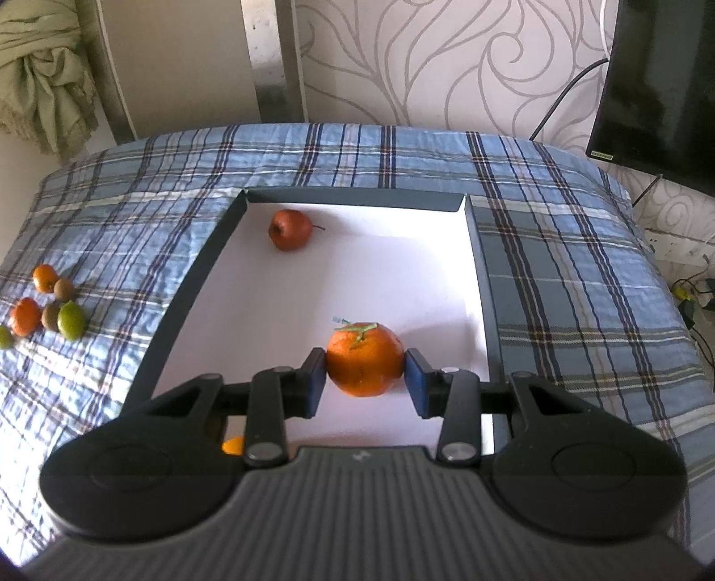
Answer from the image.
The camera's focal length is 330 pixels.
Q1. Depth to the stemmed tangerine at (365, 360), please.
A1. Approx. 13.2 centimeters

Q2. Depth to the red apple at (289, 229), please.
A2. Approx. 23.6 centimeters

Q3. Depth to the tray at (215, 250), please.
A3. Approx. 21.1 centimeters

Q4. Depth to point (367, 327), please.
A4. Approx. 14.4 centimeters

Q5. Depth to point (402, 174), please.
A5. Approx. 32.4 centimeters

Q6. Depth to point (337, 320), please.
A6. Approx. 20.5 centimeters

